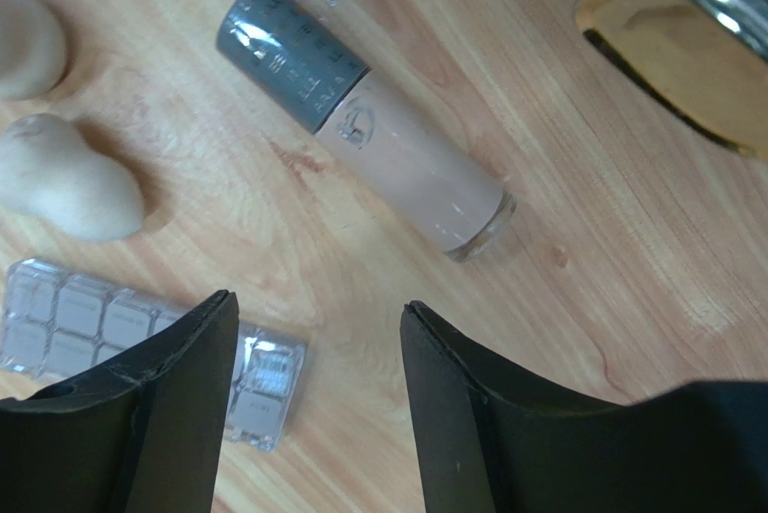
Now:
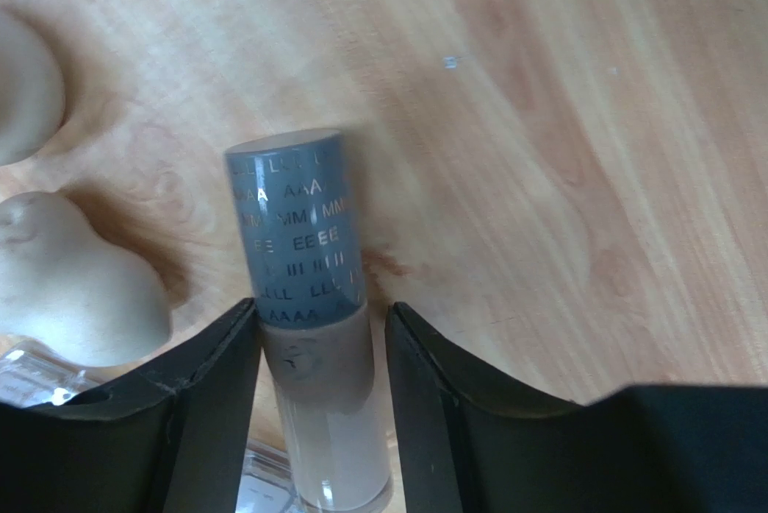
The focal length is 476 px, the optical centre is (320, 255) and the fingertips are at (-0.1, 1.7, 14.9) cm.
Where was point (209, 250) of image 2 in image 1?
[173, 162]
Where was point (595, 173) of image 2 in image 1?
[457, 74]
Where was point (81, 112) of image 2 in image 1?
[79, 65]
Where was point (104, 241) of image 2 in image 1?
[95, 151]
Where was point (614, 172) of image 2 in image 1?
[471, 72]
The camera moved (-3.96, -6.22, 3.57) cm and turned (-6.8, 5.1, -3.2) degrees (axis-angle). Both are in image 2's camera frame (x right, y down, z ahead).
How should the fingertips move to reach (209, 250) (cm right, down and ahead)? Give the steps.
Match in image 1: (173, 162)
Lens distortion: small
Corrected for the turn = (173, 162) rotated by (6.8, -5.1, 3.2) degrees = (127, 88)
Disparity in y = 88 - 250 = -162 px
Pixels from centre = 88 - 255 = -167 px
Depth = (focal length * move down - pixels from centre * move ahead) / disparity = (476 * (-6.22) - (-167) * 3.57) / (-162) = (-2960.72 - (-596.19)) / (-162) = -2364.53 / (-162) = 14.6 cm
Right of the camera = (x - centre x) * depth / focal length = (209 - 320) * 14.6 / 476 = -3.4 cm
Down from the camera = (y - centre y) * depth / focal length = (250 - 255) * 14.6 / 476 = -0.2 cm
From the fingertips = (right, down, depth) - fingertips = (-3.4, -0.2, 14.6) - (-0.1, 1.7, 14.9) = (-3.3, -1.9, -0.3) cm
Between the fingers? maybe
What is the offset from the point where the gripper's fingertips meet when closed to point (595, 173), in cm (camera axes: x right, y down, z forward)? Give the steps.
Match in image 1: (457, 74)
Lens distortion: small
Corrected for the turn = (457, 74) rotated by (6.8, -5.1, 3.2) degrees = (430, 18)
Disparity in x = 430 - 595 = -165 px
Pixels from centre = 430 - 320 = 110 px
Depth = (focal length * move right - pixels from centre * move ahead) / disparity = (476 * (-3.96) - 110 * 3.57) / (-165) = (-1884.96 - 392.7) / (-165) = -2277.66 / (-165) = 13.8 cm
Right of the camera = (x - centre x) * depth / focal length = (595 - 320) * 13.8 / 476 = 8.0 cm
Down from the camera = (y - centre y) * depth / focal length = (173 - 255) * 13.8 / 476 = -2.4 cm
From the fingertips = (right, down, depth) - fingertips = (8.0, -2.4, 13.8) - (-0.1, 1.7, 14.9) = (8.1, -4.1, -1.1) cm
Between the fingers? no
